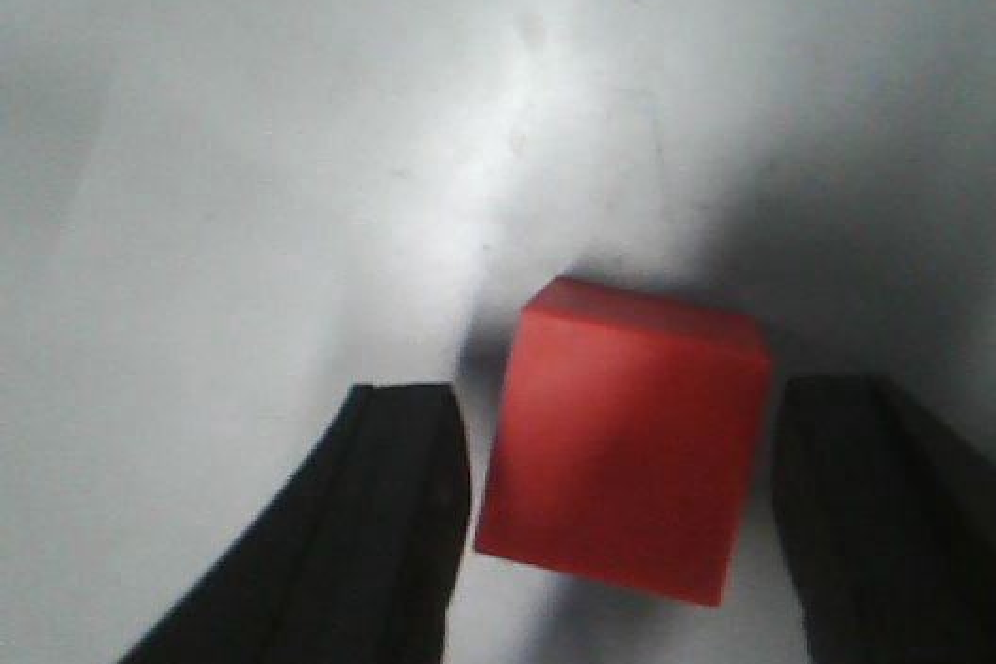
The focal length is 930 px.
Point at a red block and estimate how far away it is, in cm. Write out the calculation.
Position in the image: (634, 393)
Edges: (500, 412), (749, 465)
Span in pixels = sqrt((749 - 500)^2 + (465 - 412)^2) = 255 px
Actual span: about 3.4 cm
Depth = focal length * actual span / span in pixels = 930 * 3.4 / 255 = 12.4 cm
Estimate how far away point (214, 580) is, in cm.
7.8
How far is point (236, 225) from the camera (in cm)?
17.2
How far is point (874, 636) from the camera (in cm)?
7.5
